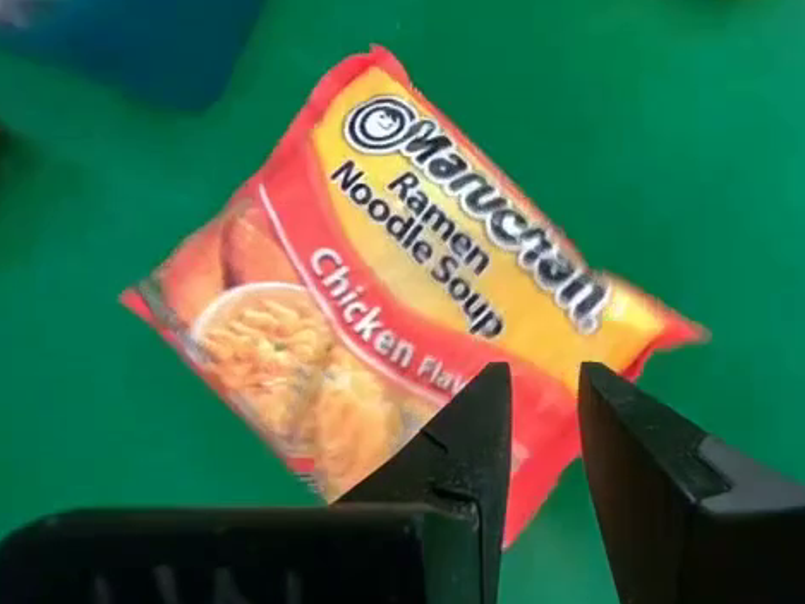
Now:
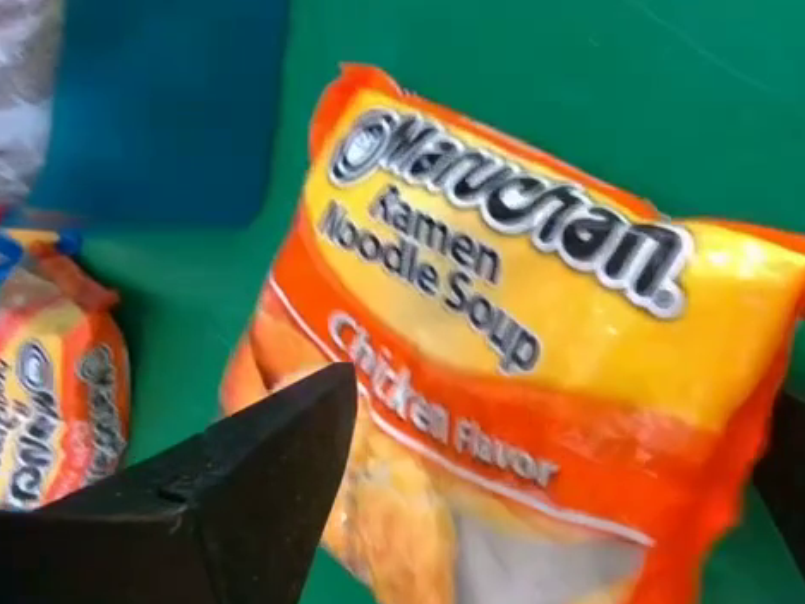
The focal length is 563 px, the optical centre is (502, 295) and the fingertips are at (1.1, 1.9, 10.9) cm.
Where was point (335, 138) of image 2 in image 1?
[350, 101]
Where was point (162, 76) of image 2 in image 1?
out of view
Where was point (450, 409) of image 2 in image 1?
[417, 346]
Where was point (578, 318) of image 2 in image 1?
[533, 317]
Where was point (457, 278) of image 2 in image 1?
[448, 261]
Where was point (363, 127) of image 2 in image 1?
[382, 106]
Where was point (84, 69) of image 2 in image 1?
out of view
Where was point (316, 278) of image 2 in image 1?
[315, 215]
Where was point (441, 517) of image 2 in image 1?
[390, 417]
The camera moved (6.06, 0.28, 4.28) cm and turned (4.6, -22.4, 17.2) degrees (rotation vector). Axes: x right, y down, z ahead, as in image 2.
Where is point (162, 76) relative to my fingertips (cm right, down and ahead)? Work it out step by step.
Same point in image 1: out of view, so can't triangulate
Depth by eye ≈ 16.5 cm
Right of the camera ≈ -10.1 cm
Down from the camera ≈ -6.5 cm
Offset = (right, down, depth) - fingertips = (-10.1, -6.5, 16.5) - (1.1, 1.9, 10.9) = (-11.2, -8.4, 5.6) cm
Between the fingers? no
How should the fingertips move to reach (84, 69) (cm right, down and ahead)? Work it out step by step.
Same point in image 1: out of view, so can't triangulate
Depth by eye ≈ 14.8 cm
Right of the camera = (x - centre x) · depth / focal length = (84 - 502) · 14.8 / 563 = -11.0 cm
Down from the camera = (y - centre y) · depth / focal length = (69 - 295) · 14.8 / 563 = -5.9 cm
Offset = (right, down, depth) - fingertips = (-11.0, -5.9, 14.8) - (1.1, 1.9, 10.9) = (-12.1, -7.8, 3.9) cm
Between the fingers? no
